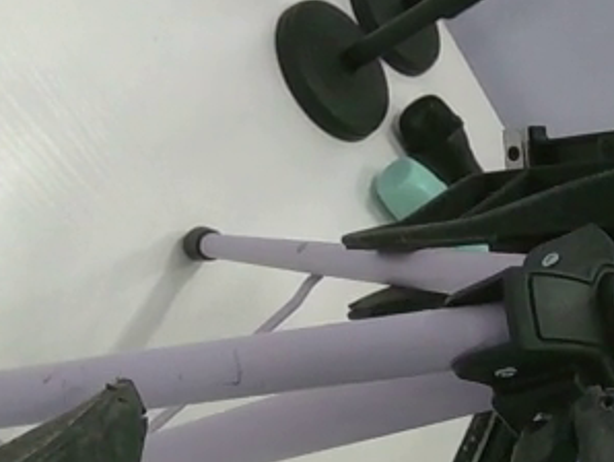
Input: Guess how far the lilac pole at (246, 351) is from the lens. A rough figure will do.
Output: 7 inches
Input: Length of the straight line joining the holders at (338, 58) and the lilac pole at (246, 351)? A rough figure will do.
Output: 19 inches
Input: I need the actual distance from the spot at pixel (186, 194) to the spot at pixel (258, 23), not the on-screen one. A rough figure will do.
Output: 7 inches
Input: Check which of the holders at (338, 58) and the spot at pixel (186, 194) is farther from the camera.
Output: the holders at (338, 58)
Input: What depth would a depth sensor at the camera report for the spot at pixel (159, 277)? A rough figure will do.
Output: 18 inches
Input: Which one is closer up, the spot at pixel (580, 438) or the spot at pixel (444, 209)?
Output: the spot at pixel (580, 438)
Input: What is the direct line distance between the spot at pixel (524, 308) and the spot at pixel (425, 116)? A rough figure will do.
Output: 20 inches
